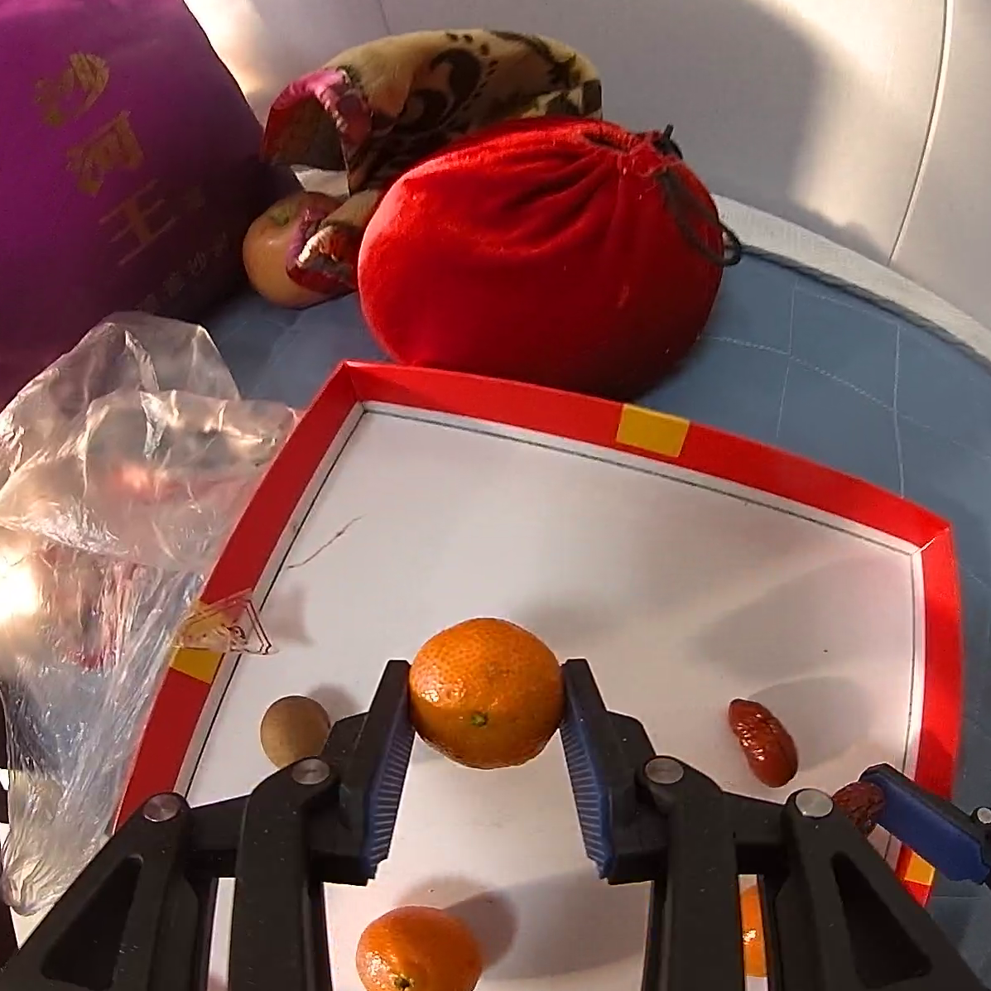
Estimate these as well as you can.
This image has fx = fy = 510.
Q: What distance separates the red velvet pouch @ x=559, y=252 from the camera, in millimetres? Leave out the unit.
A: 164
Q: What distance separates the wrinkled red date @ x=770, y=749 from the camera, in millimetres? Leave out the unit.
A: 130
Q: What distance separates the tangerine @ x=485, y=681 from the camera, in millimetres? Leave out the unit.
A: 99
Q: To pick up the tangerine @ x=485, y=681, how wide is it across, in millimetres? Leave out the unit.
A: 32
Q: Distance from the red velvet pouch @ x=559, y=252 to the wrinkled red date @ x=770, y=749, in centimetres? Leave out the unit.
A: 18.3
